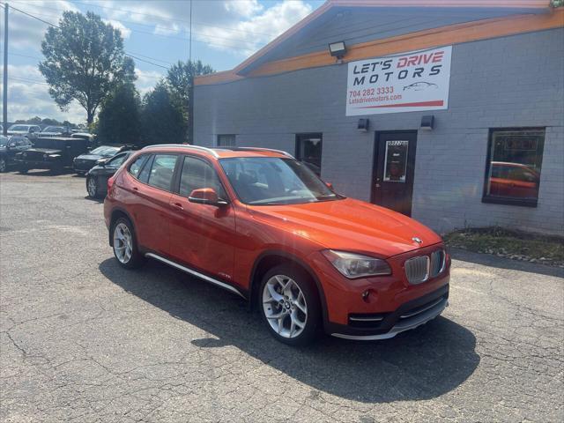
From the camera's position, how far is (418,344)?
3836 mm

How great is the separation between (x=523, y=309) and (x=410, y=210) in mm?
5172

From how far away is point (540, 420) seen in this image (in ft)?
9.27

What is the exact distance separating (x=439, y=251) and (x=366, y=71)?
7483mm

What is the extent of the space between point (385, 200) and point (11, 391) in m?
8.69

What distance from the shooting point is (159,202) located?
5051mm

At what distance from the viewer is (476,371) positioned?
342 centimetres

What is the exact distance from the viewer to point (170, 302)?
4.70m

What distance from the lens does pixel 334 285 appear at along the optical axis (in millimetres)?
3328

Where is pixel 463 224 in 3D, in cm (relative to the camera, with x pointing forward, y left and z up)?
(899, -383, -27)

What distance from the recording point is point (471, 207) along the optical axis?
887 centimetres

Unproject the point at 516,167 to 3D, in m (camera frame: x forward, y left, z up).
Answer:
(8.34, -4.58, 0.85)

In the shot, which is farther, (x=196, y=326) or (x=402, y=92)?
(x=402, y=92)

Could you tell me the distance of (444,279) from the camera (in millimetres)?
3865

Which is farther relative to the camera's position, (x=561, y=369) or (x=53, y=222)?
(x=53, y=222)

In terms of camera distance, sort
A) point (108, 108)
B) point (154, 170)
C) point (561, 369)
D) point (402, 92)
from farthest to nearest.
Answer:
point (108, 108) > point (402, 92) > point (154, 170) > point (561, 369)

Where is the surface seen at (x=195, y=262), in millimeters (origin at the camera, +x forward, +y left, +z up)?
(4582, 930, -543)

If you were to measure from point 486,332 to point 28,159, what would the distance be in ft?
69.9

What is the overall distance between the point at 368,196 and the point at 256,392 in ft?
26.1

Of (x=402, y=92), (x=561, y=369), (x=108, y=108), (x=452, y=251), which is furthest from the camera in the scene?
(x=108, y=108)

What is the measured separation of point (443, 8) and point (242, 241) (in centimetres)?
749

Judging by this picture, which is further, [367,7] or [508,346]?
[367,7]

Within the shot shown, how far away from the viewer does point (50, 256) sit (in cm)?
634
